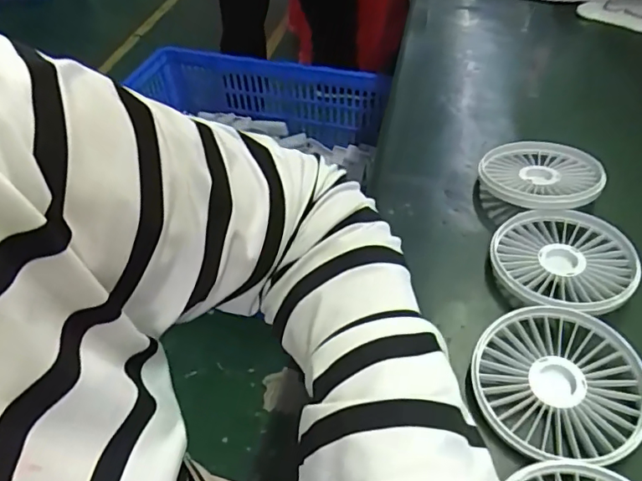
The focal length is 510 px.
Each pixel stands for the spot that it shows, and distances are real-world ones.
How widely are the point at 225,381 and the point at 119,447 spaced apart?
899 millimetres

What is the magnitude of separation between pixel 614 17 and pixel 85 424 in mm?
700

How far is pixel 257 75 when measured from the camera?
1189 millimetres

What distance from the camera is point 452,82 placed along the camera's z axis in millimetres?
515

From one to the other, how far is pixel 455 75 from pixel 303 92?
2.276ft

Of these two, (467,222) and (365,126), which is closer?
(467,222)

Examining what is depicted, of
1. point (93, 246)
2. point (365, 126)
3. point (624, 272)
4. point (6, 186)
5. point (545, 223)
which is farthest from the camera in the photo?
point (365, 126)

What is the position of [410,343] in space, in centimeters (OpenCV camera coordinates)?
(4.0, 4.6, 22.6)

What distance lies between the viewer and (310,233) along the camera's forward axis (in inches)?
10.48

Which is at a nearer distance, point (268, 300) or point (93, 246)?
point (93, 246)

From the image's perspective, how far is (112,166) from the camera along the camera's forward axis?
0.19 metres

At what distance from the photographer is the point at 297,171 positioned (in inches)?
10.87

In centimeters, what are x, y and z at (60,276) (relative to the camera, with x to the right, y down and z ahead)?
(-9.3, 1.3, 18.4)

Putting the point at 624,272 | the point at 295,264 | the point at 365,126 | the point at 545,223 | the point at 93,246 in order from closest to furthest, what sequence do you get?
the point at 93,246 → the point at 295,264 → the point at 624,272 → the point at 545,223 → the point at 365,126

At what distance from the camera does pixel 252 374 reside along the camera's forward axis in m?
1.10

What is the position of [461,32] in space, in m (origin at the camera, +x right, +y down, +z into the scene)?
(0.167, -0.248, 0.604)

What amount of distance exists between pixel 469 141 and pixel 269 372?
0.79 m

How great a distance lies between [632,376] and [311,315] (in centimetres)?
17.9

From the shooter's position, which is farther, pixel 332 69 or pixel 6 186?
pixel 332 69

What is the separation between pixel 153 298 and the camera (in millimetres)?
237

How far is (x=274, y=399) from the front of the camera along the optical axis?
1092 millimetres

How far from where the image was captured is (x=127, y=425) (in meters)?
0.20

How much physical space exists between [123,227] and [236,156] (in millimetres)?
71
